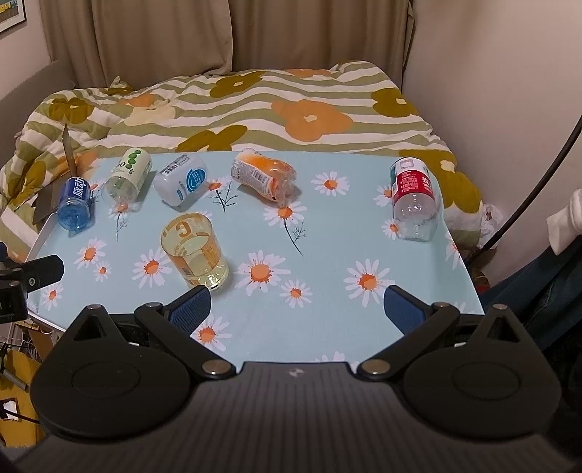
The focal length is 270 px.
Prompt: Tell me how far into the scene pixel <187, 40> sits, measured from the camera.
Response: 113.0 centimetres

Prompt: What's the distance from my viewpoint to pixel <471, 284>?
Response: 23.9 centimetres

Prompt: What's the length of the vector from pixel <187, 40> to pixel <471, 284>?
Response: 157.0 centimetres

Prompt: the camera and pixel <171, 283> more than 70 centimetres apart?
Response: no

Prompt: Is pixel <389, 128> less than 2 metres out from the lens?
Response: yes

